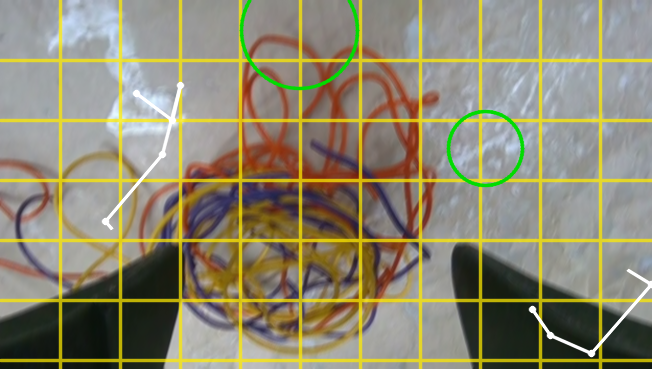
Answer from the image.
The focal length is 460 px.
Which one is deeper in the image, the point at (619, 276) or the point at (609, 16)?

The point at (619, 276)

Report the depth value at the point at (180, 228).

~7.8 inches

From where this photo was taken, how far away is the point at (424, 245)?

~8.1 inches

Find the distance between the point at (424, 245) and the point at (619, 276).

~3.7 inches

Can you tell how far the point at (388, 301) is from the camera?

~8.6 inches

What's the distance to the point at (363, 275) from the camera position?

~7.5 inches

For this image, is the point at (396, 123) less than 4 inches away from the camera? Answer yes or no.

No

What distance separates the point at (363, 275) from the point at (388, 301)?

~1.4 inches

